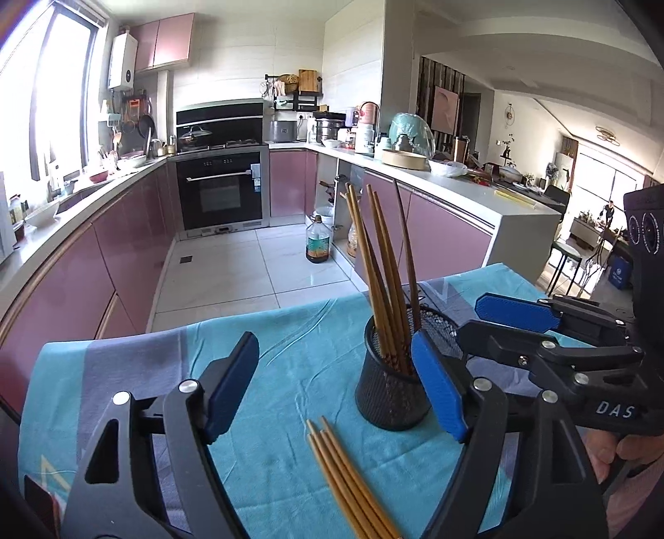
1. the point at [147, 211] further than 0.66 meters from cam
yes
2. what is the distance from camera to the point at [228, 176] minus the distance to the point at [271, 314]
1.64 meters
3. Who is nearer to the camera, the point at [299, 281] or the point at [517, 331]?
the point at [517, 331]
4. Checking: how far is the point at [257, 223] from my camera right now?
2.31 meters
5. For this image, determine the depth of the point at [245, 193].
2.11 meters
